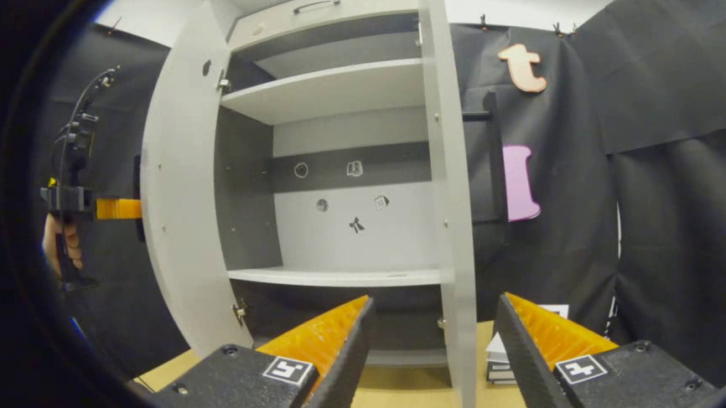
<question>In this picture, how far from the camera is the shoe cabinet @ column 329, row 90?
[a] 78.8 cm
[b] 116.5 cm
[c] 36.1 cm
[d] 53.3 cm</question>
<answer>[d] 53.3 cm</answer>
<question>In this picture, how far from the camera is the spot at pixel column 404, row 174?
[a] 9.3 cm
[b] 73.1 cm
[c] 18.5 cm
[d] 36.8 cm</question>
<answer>[b] 73.1 cm</answer>
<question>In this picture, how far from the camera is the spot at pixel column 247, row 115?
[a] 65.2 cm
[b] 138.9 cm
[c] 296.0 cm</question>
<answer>[a] 65.2 cm</answer>
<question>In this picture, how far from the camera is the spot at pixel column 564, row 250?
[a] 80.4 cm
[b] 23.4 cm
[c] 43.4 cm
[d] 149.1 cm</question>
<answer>[a] 80.4 cm</answer>
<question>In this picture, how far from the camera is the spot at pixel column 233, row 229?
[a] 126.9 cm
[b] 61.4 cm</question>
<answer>[b] 61.4 cm</answer>
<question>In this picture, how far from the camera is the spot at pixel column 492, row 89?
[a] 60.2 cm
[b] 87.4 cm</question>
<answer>[b] 87.4 cm</answer>
